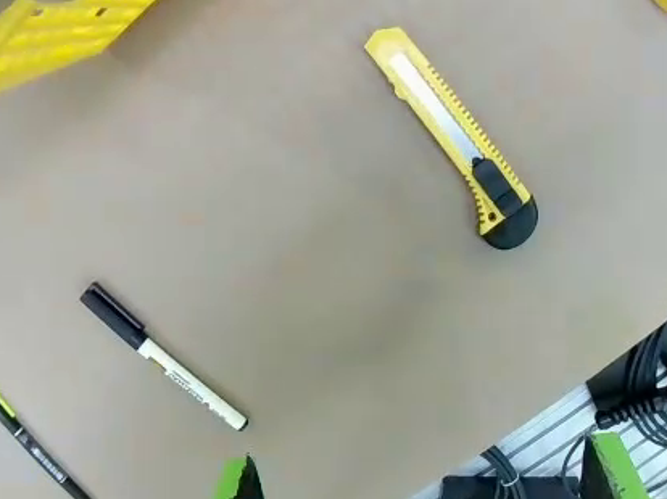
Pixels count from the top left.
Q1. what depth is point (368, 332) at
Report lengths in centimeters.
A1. Point (368, 332) sits about 35.9cm away.

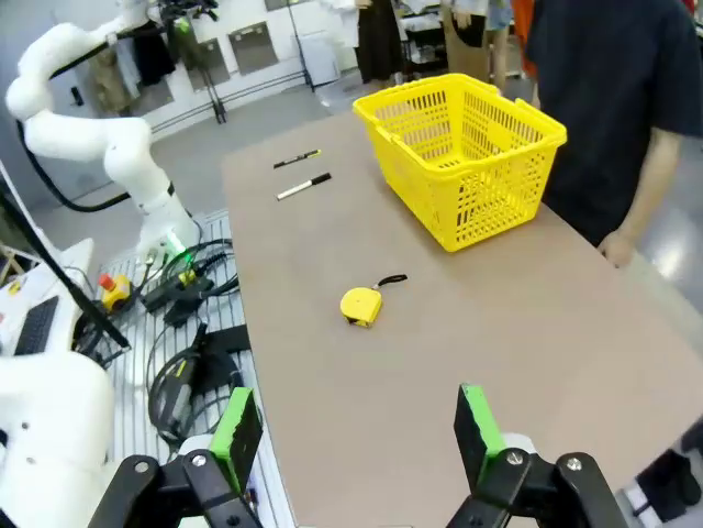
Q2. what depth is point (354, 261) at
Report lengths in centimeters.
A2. Point (354, 261) sits about 70.5cm away.

